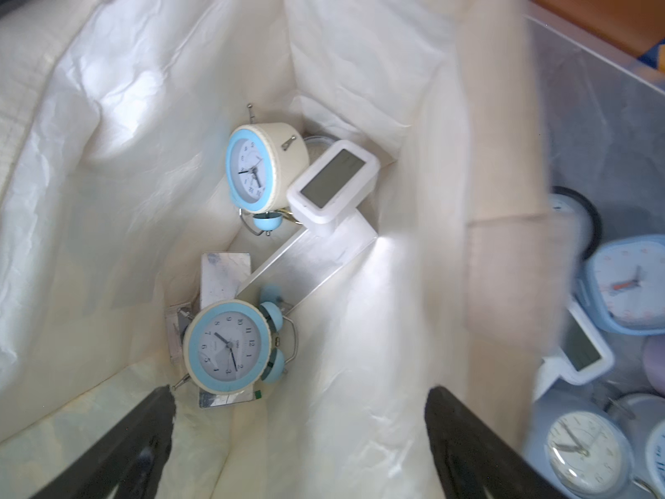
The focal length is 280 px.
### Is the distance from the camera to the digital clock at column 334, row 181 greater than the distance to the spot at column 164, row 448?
yes

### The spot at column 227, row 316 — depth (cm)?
The camera is 27.5 cm from the spot at column 227, row 316.

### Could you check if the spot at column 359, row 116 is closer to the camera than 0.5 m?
yes

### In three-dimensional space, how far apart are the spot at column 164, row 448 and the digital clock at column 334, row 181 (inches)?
Approximately 8.8 in.

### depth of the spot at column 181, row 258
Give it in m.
Close to 0.310 m.

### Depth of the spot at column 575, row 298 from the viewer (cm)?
Roughly 34.5 cm from the viewpoint.

